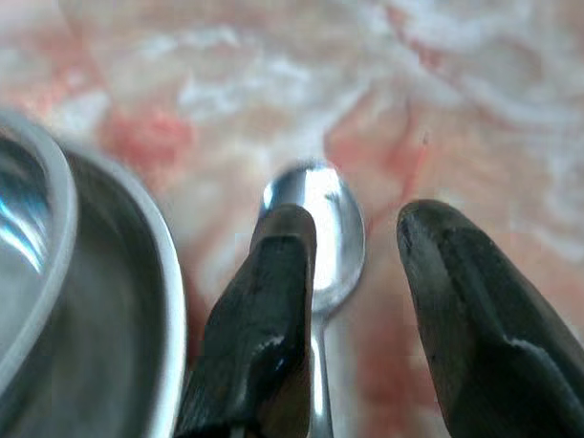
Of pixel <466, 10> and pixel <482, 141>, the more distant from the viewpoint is pixel <466, 10>.
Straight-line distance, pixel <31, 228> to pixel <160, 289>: 2.8 inches.
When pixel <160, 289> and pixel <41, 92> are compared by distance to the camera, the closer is pixel <160, 289>.
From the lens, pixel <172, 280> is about 4.5 inches away.
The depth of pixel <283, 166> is 7.2 inches.
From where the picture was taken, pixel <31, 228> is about 5.8 inches away.
